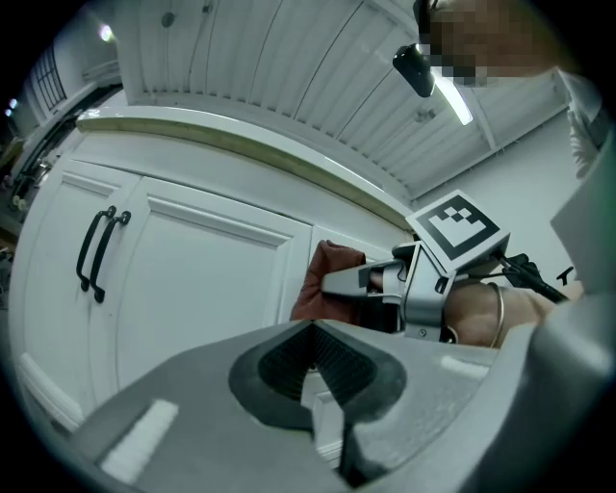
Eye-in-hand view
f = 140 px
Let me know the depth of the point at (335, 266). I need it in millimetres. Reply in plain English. The camera sees the point at (335, 266) at a depth of 166 millimetres.
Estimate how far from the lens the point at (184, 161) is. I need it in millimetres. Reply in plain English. The estimated depth of the point at (184, 161) from the camera is 174 millimetres.
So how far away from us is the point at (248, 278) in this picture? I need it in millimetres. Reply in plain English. From the lens, the point at (248, 278) is about 182 millimetres away.
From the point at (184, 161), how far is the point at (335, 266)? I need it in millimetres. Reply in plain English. The direct distance between the point at (184, 161) and the point at (335, 266) works out to 287 millimetres.
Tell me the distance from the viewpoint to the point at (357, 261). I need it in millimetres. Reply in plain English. The camera is separated from the point at (357, 261) by 161 millimetres.
